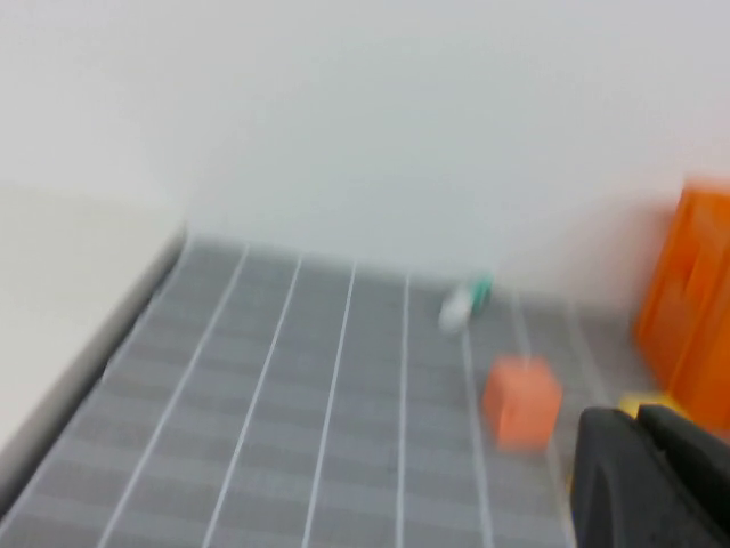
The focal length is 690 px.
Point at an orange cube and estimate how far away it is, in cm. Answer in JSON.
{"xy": [521, 400], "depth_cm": 43.2}
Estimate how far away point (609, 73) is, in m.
0.536
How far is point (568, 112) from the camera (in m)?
0.551
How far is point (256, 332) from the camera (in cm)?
51.3
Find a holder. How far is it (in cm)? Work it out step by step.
Position in the image: (689, 298)
Opposite edges: (681, 193), (681, 407)
Span in the image = 407 − 193 = 214 px
Real span ≈ 16.8 cm
Distance from the camera = focal length × real span / span in the image = 690 × 16.8 / 214 = 54.2 cm
